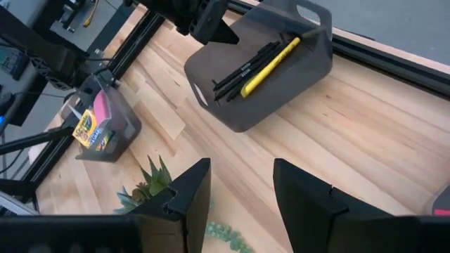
- Need to align with the yellow pen at (270, 68): what's my horizontal and vertical correction, in meters? Digits only. Count right and down as positive.
= 0.060, -0.019
- What's the approach-axis offset to the yellow pen at (270, 68) from the fingertips, in meters? Digits only.
= 0.254
